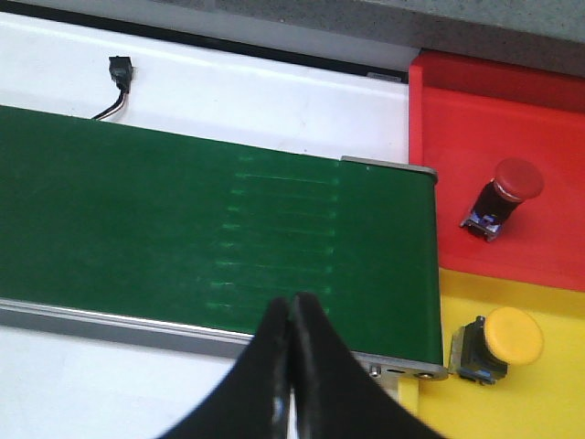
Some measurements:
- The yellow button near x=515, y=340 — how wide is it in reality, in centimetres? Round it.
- 4 centimetres
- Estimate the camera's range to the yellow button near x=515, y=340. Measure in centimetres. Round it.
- 29 centimetres
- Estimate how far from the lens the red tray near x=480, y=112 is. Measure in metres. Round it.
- 0.50 metres
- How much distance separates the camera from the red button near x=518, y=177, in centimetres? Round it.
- 36 centimetres
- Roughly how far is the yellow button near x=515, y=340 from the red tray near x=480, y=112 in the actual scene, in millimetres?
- 287 millimetres
